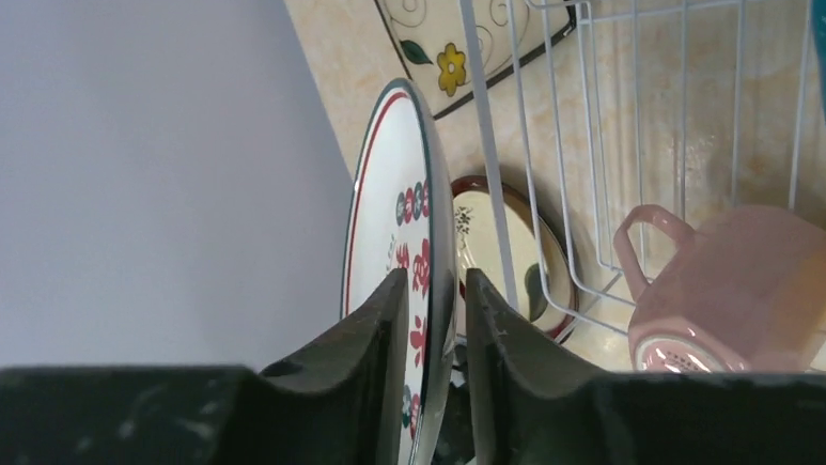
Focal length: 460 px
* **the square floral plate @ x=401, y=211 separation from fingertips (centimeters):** 9
